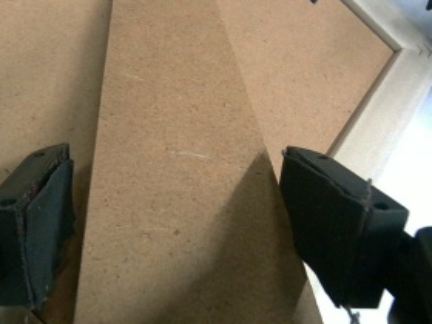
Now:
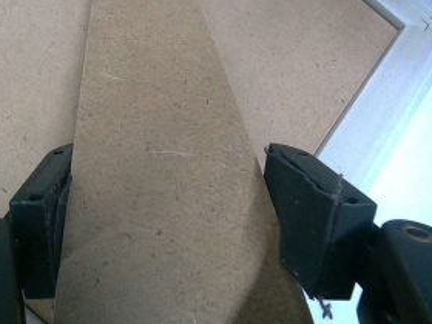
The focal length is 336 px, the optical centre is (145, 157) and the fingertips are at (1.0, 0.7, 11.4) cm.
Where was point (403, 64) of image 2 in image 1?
[403, 82]
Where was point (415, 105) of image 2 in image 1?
[415, 120]
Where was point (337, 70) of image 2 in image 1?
[343, 82]
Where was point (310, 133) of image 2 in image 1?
[320, 139]
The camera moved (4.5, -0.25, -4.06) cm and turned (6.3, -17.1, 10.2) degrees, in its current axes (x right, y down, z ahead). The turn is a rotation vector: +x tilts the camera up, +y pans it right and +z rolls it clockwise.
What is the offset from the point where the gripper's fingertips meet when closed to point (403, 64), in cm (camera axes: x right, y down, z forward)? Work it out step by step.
Same point in image 1: (403, 82)
Lens distortion: small
Without the rotation = (403, 82) rotated by (-6.3, 17.1, -10.2) degrees = (580, 32)
Shift in x = 580 - 403 = 177 px
Pixels from centre = 580 - 145 = 435 px
Depth = (focal length × move right - pixels from centre × move ahead) / shift = (336 × 4.5 - 435 × (-4.06)) / 177 = (1512 - (-1766.1)) / 177 = 3278.1 / 177 = 18.5 cm
Right of the camera ≈ 14.4 cm
Down from the camera ≈ -5.2 cm
Offset = (right, down, depth) - fingertips = (14.4, -5.2, 18.5) - (1.0, 0.7, 11.4) = (13.4, -5.9, 7.1) cm
Between the fingers? no
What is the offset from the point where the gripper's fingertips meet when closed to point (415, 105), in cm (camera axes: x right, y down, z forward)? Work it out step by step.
Same point in image 1: (415, 120)
Lens distortion: small
Without the rotation = (415, 120) rotated by (-6.3, 17.1, -10.2) degrees = (618, 75)
Shift in x = 618 - 415 = 203 px
Pixels from centre = 618 - 145 = 473 px
Depth = (focal length × move right - pixels from centre × move ahead) / shift = (336 × 4.5 - 473 × (-4.06)) / 203 = (1512 - (-1920.38)) / 203 = 3432.38 / 203 = 16.9 cm
Right of the camera ≈ 13.8 cm
Down from the camera ≈ -2.7 cm
Offset = (right, down, depth) - fingertips = (13.8, -2.7, 16.9) - (1.0, 0.7, 11.4) = (12.8, -3.4, 5.5) cm
Between the fingers? no
